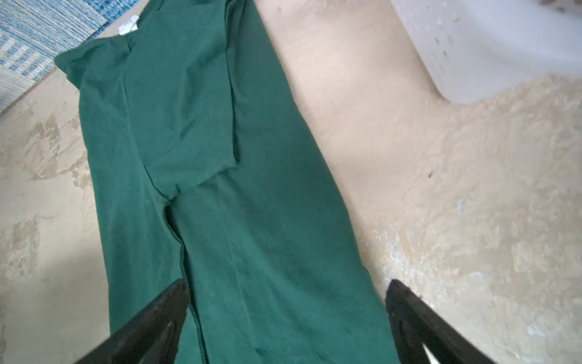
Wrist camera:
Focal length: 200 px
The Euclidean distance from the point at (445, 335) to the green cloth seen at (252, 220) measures 15.0 cm.
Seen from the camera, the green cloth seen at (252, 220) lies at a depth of 18.9 cm.
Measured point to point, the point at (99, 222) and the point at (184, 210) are 13.3 cm apart.
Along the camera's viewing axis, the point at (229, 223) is 19.6 cm out.
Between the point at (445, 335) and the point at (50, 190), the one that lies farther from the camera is the point at (50, 190).
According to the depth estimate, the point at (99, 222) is 25.2 cm from the camera.
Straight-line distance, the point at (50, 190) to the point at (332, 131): 41.8 cm.
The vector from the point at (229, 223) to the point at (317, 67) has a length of 16.1 cm.
